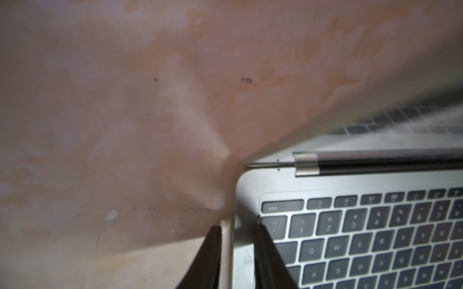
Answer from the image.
Query: Looking at the wrist camera feed, what's the up/down separation between the laptop and the gripper's pointing line?
Result: up by 1.7 centimeters
Query: What's the range from the camera to the laptop?
Result: 10.1 centimeters
Query: Is it a move to the right to line the TCP up with the laptop?
Result: yep
